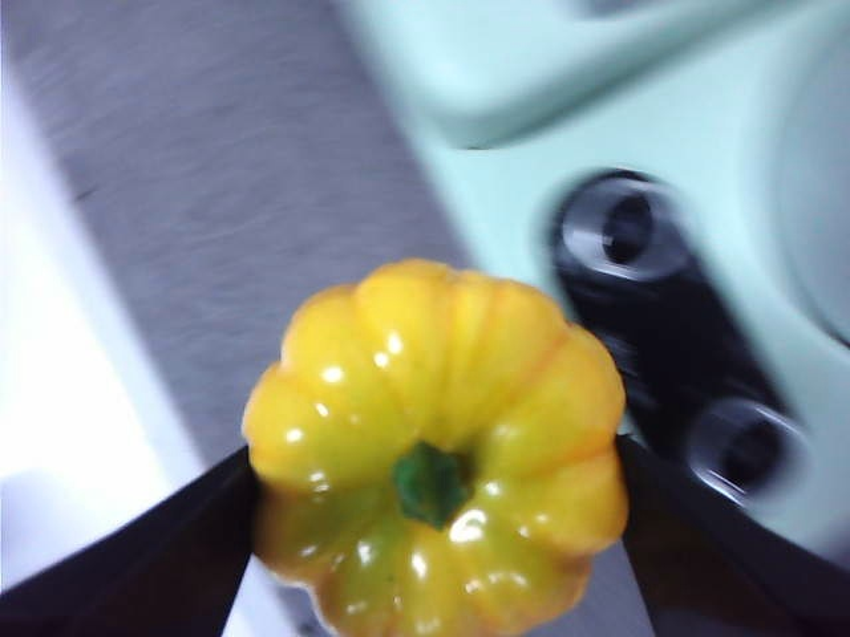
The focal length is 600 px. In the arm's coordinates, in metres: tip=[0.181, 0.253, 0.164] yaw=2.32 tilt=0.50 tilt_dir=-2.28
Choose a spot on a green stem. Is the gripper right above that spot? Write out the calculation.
Green stem: pixel (428, 485)
Where the gripper would land: (440, 460)
Offset right in the image ≈ 0.000 m
Offset up in the image ≈ 0.000 m
Image right, in the arm's axes = (cos(yaw), sin(yaw)) = (cos(2.32), sin(2.32)) = (-0.681, 0.732)
Image up, in the arm's axes = (-sin(yaw), cos(yaw)) = (-0.732, -0.681)
Move = offset right · image right + offset up · image up = 0.000 · (-0.681, 0.732) + 0.000 · (-0.732, -0.681) = (0.000, 0.000) m
Target = tip + move = (0.181, 0.253) + (0.000, 0.000) = (0.181, 0.253) m
Distance to move = √(0.000² + 0.000²) = 0.000 m
Lined up (within 0.02 m)? 0.000 < 0.02, so yes
